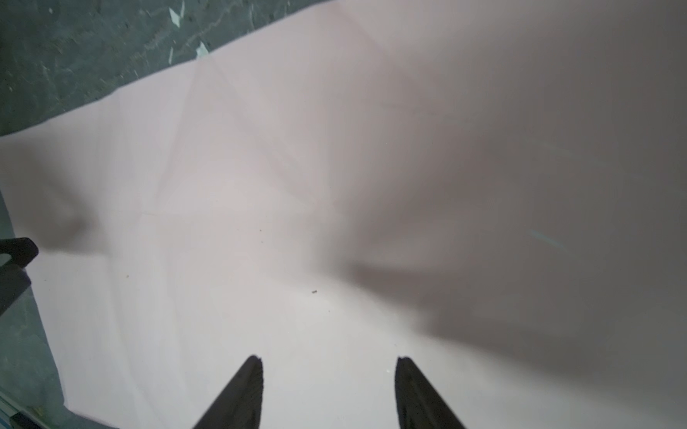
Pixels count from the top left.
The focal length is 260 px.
Q: I need to know which of pixel 540,222 and pixel 25,205 is farther from the camera.
A: The farther one is pixel 25,205.
Q: Estimate the distance from the camera to pixel 553,296. [inches]
A: That's 3.7 inches.
Q: So how far away from us is pixel 133,75 in this picture (inches)?
A: Somewhere near 6.0 inches.
Q: How much is the distance from pixel 25,205 to pixel 313,347 (inches)?
A: It comes to 12.4 inches.
Q: Does pixel 78,424 lie beyond 20 inches of the camera?
A: nope
Q: Quick one: depth of pixel 272,247 (inches)?
A: Its depth is about 5.3 inches.
Q: How far away from the viewer does pixel 313,347 sit (inches)?
A: Close to 5.4 inches.
